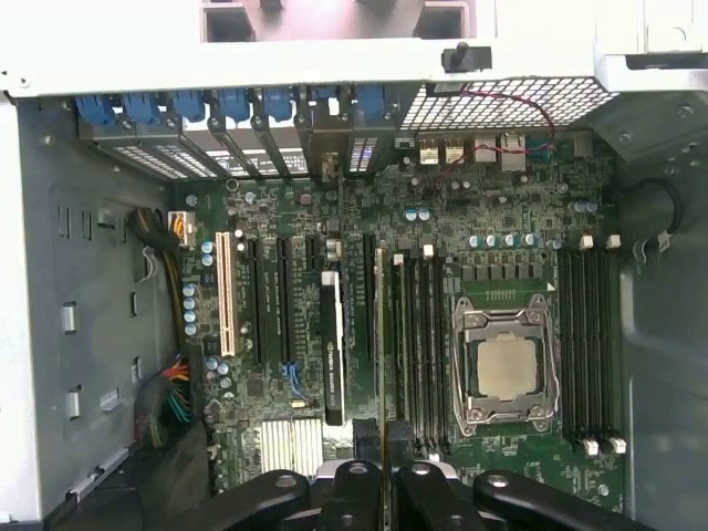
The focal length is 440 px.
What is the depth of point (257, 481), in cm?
10.7
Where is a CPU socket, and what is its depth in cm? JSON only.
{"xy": [505, 378], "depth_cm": 31.6}
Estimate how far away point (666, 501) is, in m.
0.29
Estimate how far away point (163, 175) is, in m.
0.29
